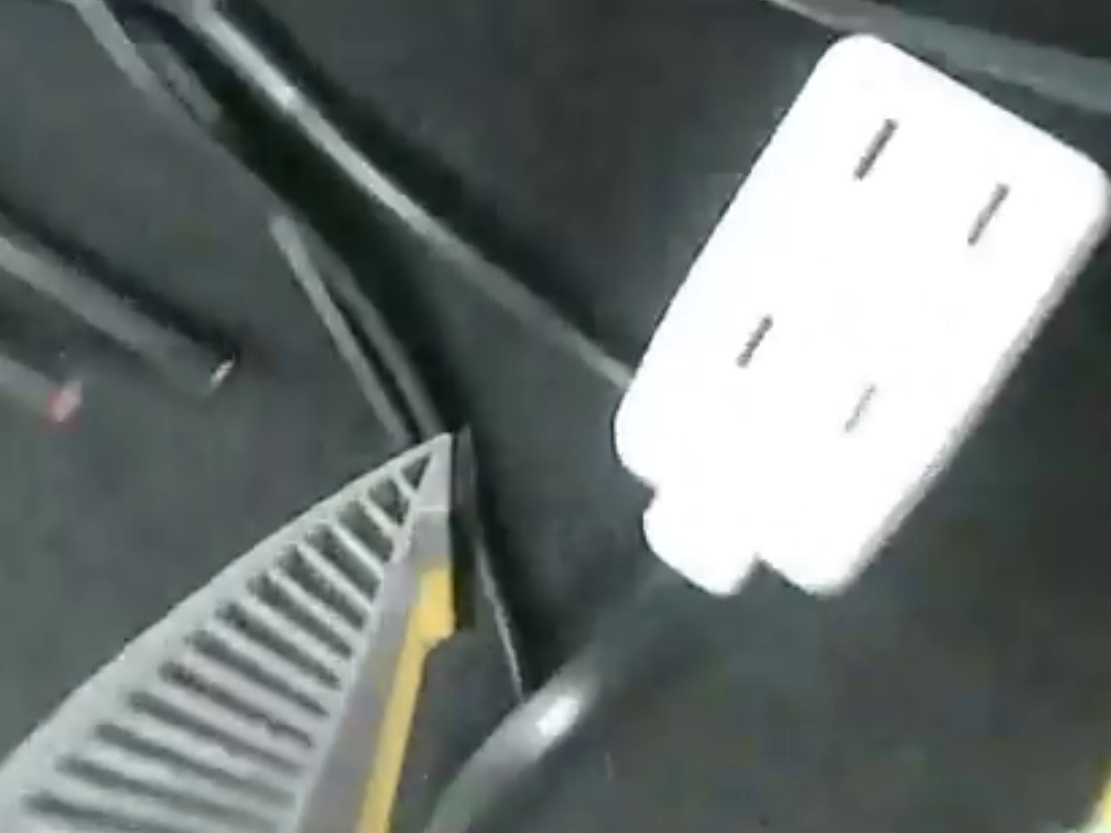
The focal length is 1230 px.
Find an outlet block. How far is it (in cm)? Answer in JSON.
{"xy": [860, 334], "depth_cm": 13.1}
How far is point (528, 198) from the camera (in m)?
0.148
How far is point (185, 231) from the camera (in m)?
0.163
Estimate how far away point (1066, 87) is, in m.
0.130
